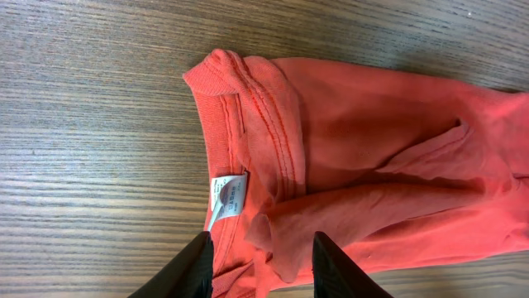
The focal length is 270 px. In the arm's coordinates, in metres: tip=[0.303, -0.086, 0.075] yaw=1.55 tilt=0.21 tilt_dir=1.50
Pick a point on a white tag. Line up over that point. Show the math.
White tag: at (228, 185)
Going straight down, the gripper lands at: (236, 147)
Offset right in the image ≈ -0.006 m
Offset up in the image ≈ -0.025 m
Image right, in the arm's axes = (cos(yaw), sin(yaw)) = (cos(1.55), sin(1.55)) = (0.021, 1.000)
Image up, in the arm's axes = (-sin(yaw), cos(yaw)) = (-1.000, 0.021)
Move = offset right * image right + offset up * image up = -0.006 * (0.021, 1.000) + (-0.025) * (-1.000, 0.021) = (0.025, -0.007) m
New position = tip + move = (0.303, -0.086) + (0.025, -0.007) = (0.328, -0.093) m
Length of the move = sqrt(0.025^2 + (-0.007)^2) = 0.026 m
Already lined up (within 0.02 m)? 0.026 >= 0.02, so no
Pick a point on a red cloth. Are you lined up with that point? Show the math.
Red cloth: at (381, 152)
Going straight down, the gripper lands at: (236, 147)
Offset right in the image ≈ 0.102 m
Offset up in the image ≈ -0.013 m
Image right, in the arm's axes = (cos(yaw), sin(yaw)) = (cos(1.55), sin(1.55)) = (0.021, 1.000)
Image up, in the arm's axes = (-sin(yaw), cos(yaw)) = (-1.000, 0.021)
Move = offset right * image right + offset up * image up = 0.102 * (0.021, 1.000) + (-0.013) * (-1.000, 0.021) = (0.015, 0.102) m
New position = tip + move = (0.303, -0.086) + (0.015, 0.102) = (0.318, 0.016) m
Length of the move = sqrt(0.015^2 + 0.102^2) = 0.103 m
Lined up (within 0.02 m)? 0.103 >= 0.02, so no
